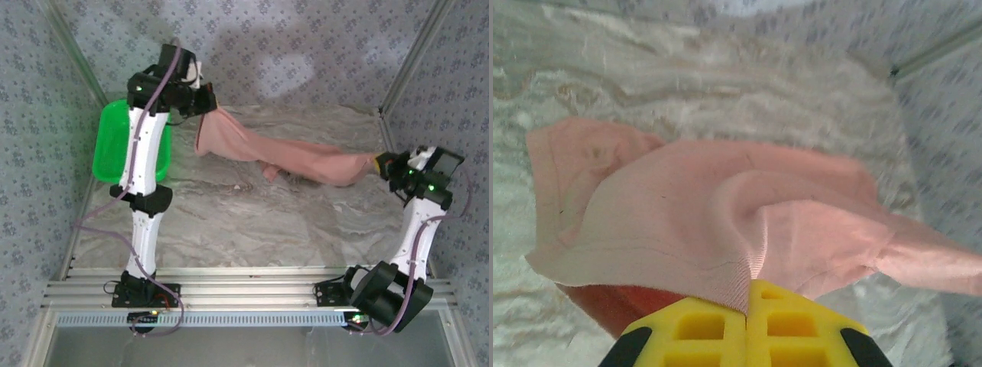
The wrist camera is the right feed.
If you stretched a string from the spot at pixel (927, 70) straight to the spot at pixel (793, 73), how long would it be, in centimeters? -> 38
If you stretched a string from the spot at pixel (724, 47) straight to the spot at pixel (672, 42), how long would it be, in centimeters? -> 9
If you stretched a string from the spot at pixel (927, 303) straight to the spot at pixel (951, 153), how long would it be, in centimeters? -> 34
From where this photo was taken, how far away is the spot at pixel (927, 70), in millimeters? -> 718
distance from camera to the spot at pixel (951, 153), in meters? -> 0.69
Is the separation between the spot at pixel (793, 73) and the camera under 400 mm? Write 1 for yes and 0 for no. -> 0
